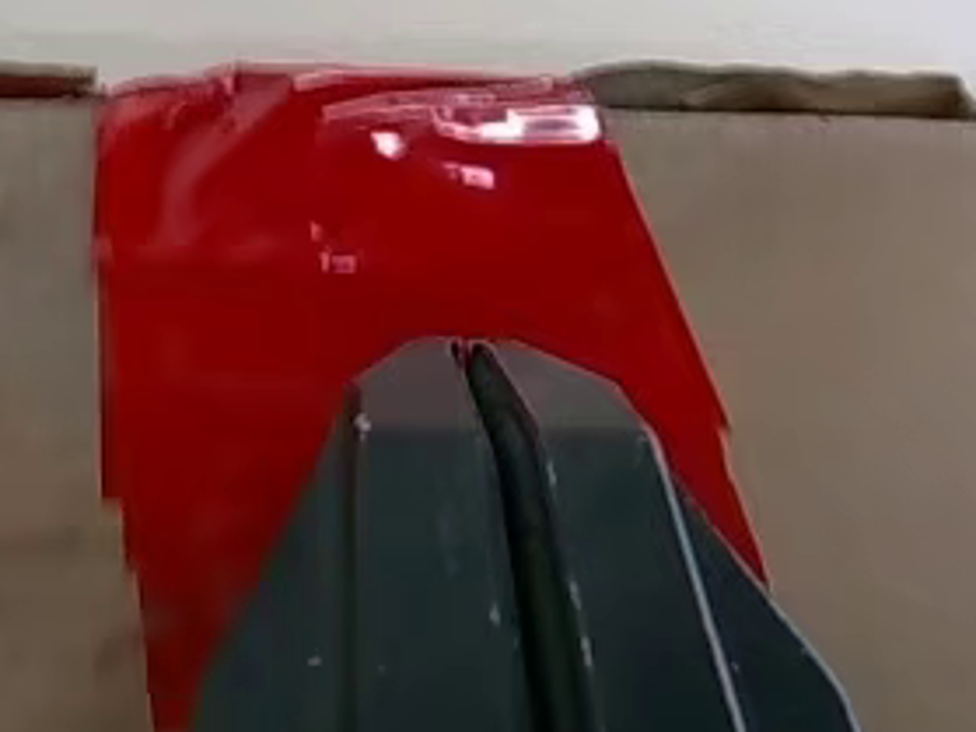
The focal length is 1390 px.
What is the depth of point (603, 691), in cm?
5.9
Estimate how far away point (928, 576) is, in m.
0.105
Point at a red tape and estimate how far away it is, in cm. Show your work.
Location: (372, 285)
Edge pixels: (102, 424), (671, 275)
Size in pixels = √((671 − 102)² + (424 − 275)²) = 588 px
Physical size ≈ 4.8 cm
Depth = focal length × physical size / size in pixels = 1390 × 4.8 / 588 = 11.3 cm
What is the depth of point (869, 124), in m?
0.131
